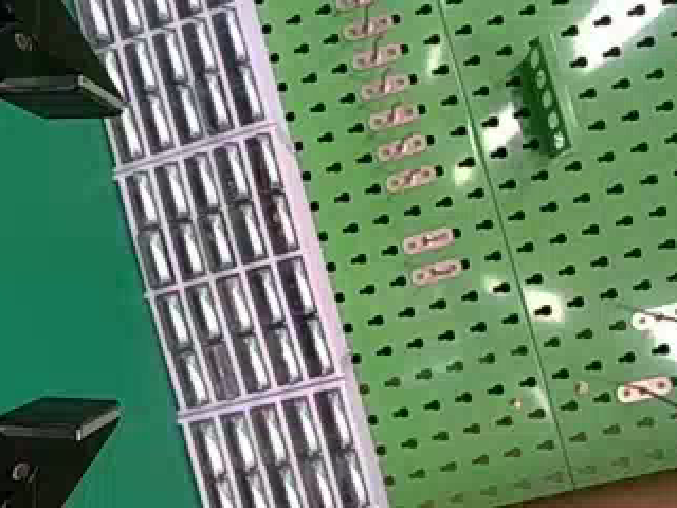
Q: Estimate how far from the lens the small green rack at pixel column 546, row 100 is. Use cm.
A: 65.3 cm
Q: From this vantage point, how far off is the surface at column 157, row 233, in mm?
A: 588 mm
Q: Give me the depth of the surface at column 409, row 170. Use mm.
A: 716 mm
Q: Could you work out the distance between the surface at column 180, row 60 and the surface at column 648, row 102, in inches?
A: 26.6 in
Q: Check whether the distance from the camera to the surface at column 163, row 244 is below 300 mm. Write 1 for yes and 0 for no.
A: 0
